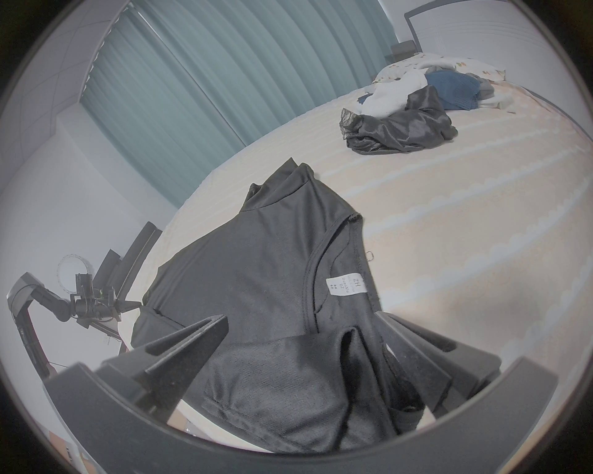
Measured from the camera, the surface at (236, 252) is 0.263 m away.
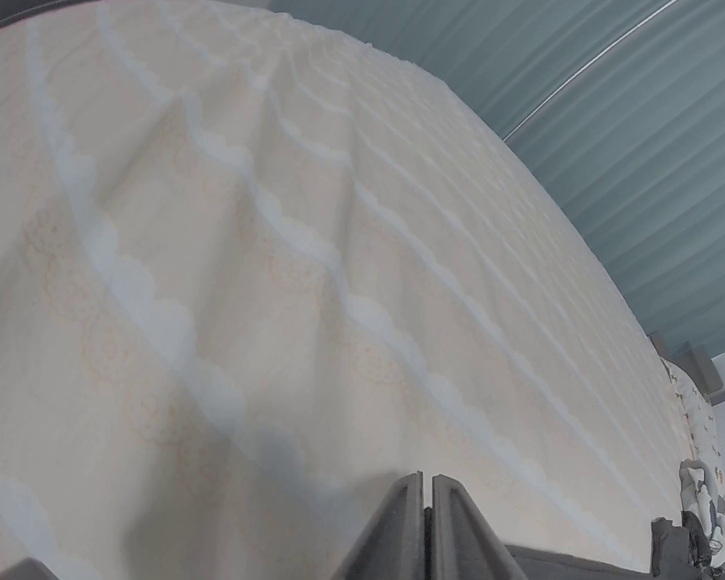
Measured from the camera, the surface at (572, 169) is 0.992 m away.
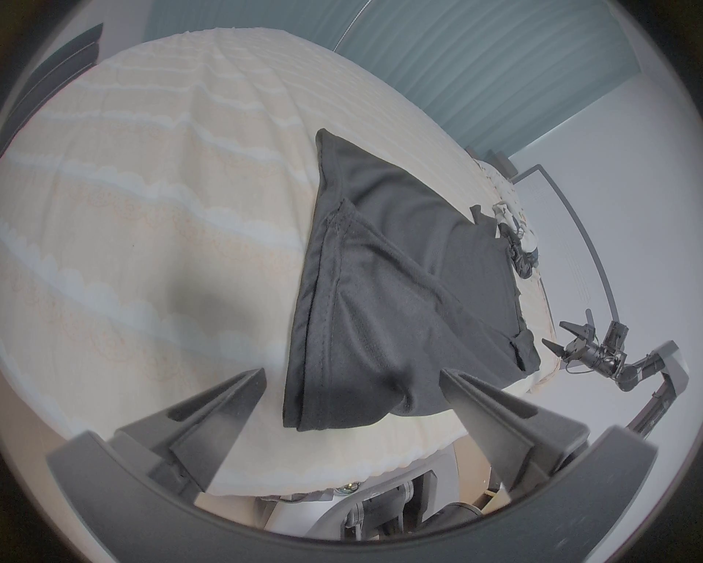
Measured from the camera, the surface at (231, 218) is 0.111 m away.
